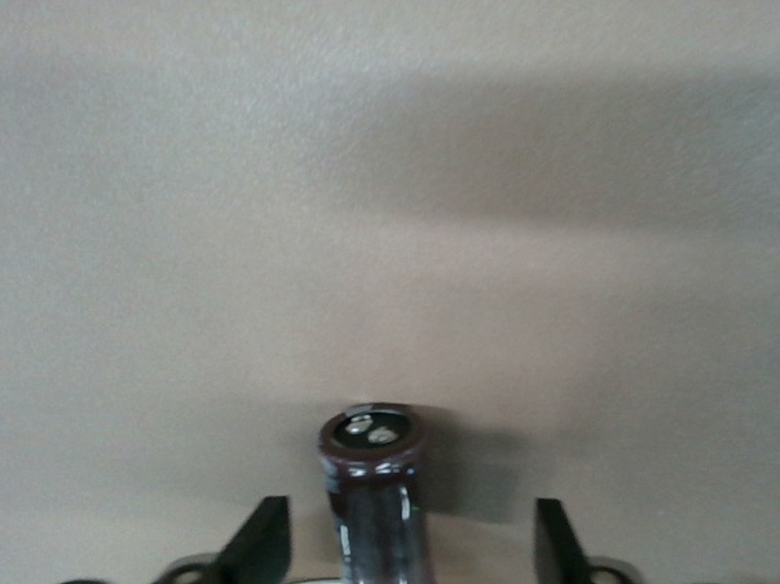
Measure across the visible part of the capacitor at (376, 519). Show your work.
True span ≈ 2.4 cm
Edge pixels: (335, 522), (424, 516)
Span in the image = sqrt((424 - 335)^2 + (522 - 516)^2) = 89 px
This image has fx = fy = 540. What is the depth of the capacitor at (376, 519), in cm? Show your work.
Depth = focal length * true span / span in the image = 540 * 2.4 / 89 = 14.6 cm
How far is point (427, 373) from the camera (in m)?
0.154
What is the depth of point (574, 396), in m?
0.151
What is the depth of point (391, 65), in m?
0.126
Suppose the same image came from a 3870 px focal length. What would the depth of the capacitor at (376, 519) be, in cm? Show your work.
Depth = focal length * true span / span in the image = 3870 * 2.4 / 89 = 104.4 cm
